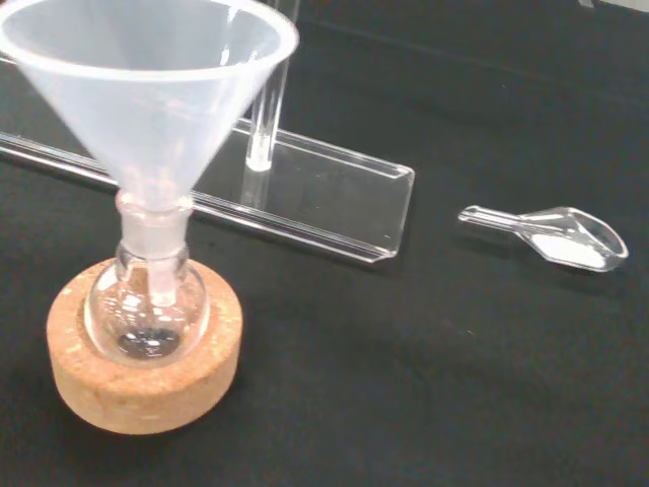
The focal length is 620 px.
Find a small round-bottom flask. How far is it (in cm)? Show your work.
Pixel: (147, 304)
Edges: (98, 276), (204, 286)
Apparent size = sqrt((204 - 98)^2 + (286 - 276)^2) = 106 px
Real size: about 4.2 cm
Depth = focal length * real size / apparent size = 620 * 4.2 / 106 = 24.6 cm
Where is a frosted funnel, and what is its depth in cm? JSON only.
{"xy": [152, 80], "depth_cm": 16.7}
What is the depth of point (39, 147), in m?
0.37
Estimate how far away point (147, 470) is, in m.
0.25
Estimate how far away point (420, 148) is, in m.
0.47
